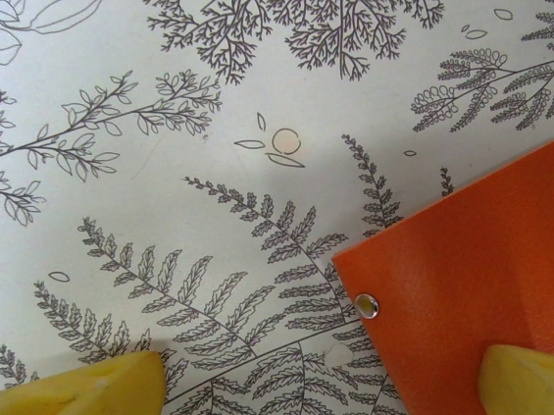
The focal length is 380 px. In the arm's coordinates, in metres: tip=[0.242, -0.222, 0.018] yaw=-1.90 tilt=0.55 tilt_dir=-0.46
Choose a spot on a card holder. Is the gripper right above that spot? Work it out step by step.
Card holder: at (510, 285)
Where the gripper would land: (322, 361)
Gap right in the picture ≈ 0.045 m
Gap up in the picture ≈ 0.019 m
Picture right, in the arm's axes = (cos(yaw), sin(yaw)) = (cos(-1.90), sin(-1.90)) = (-0.323, -0.946)
Picture up, in the arm's axes = (-sin(yaw), cos(yaw)) = (0.946, -0.323)
Move = gap right × picture right + gap up × picture up = 0.045 × (-0.323, -0.946) + 0.019 × (0.946, -0.323) = (0.003, -0.049) m
Target = tip + move = (0.242, -0.222) + (0.003, -0.049) = (0.245, -0.271) m
Length of the move = √(0.003² + (-0.049)²) = 0.049 m
Lined up (within 0.02 m)? 0.049 ≥ 0.02, so no
